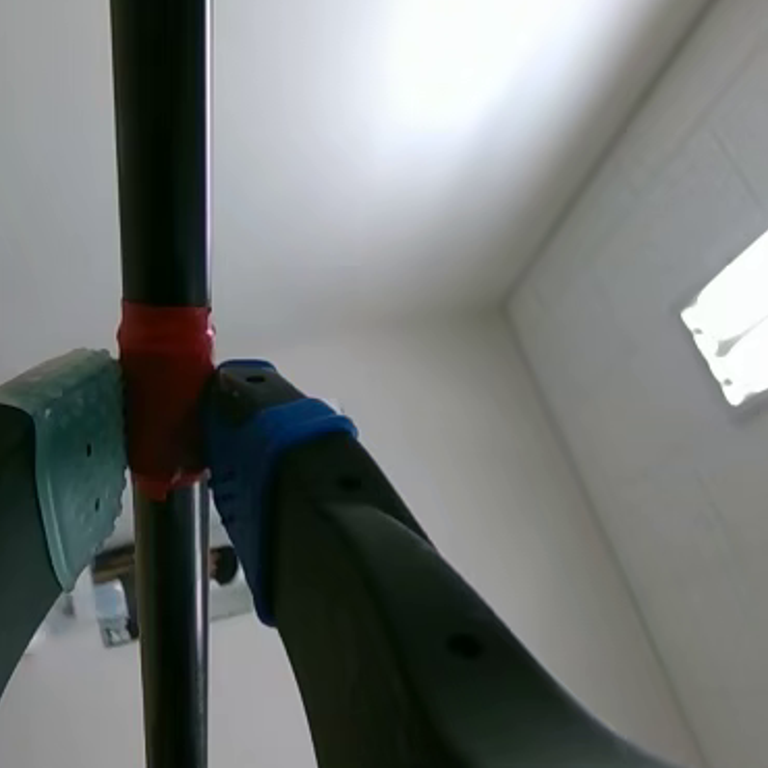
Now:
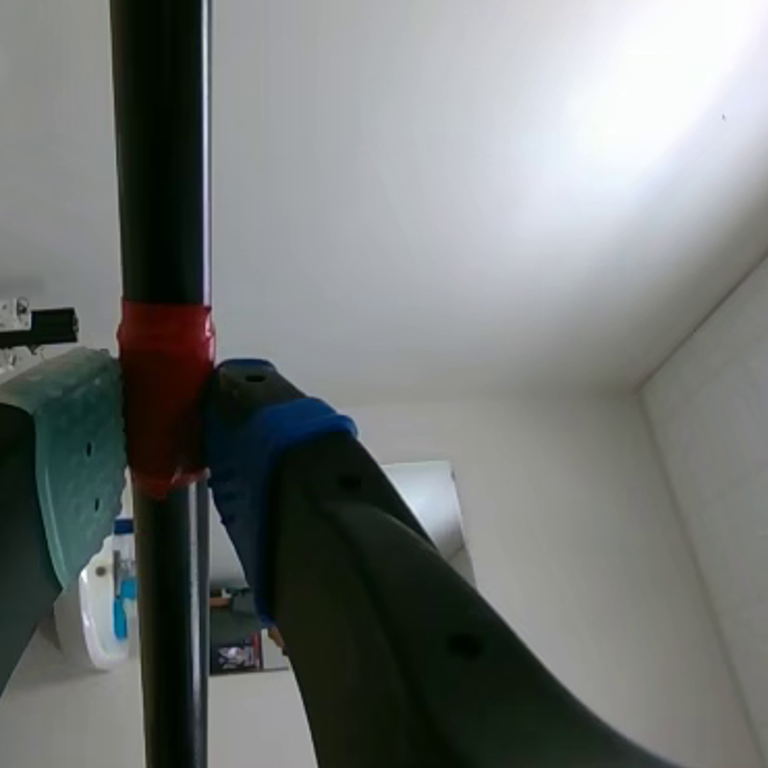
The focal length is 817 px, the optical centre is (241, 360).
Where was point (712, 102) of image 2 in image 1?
[532, 24]
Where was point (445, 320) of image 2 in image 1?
[314, 262]
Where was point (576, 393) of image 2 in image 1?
[446, 316]
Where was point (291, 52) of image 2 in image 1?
hidden
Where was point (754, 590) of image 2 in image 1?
[623, 475]
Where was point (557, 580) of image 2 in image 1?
[450, 494]
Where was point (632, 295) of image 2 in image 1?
[484, 217]
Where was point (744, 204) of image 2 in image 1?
[573, 119]
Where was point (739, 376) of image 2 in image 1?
[589, 281]
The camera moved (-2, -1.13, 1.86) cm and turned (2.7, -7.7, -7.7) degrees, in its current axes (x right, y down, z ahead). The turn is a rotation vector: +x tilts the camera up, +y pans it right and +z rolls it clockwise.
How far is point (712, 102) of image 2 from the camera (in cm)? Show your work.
Same point in image 1: (532, 24)
Lens distortion: too large to triangulate
Depth ≈ 160.5 cm
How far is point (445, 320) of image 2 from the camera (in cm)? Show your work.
Same point in image 1: (314, 262)
Lens distortion: small
With the camera's turn undone = (314, 262) rotated by (-2.7, 7.7, 7.7) degrees = (436, 317)
Parallax in x = 436 - 445 = -9 px, too small to triangulate
Depth ≈ 228.4 cm
